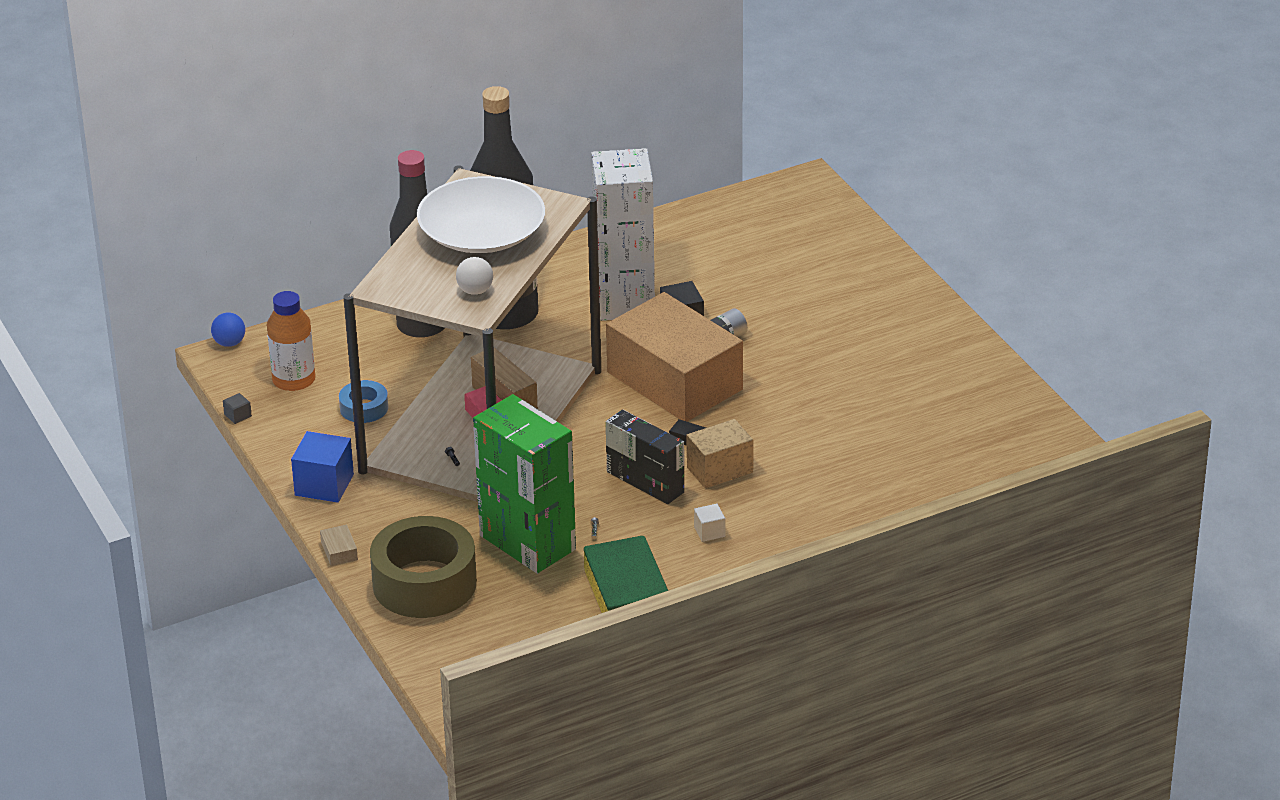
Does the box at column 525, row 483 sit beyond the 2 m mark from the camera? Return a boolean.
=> true
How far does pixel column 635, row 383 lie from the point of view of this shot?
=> 3.84 m
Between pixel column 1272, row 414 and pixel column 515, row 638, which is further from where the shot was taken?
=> pixel column 1272, row 414
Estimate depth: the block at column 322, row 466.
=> 3.67 m
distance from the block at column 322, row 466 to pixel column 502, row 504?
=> 0.22 m
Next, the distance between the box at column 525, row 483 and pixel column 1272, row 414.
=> 1.62 m
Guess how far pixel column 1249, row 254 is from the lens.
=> 5.10 m
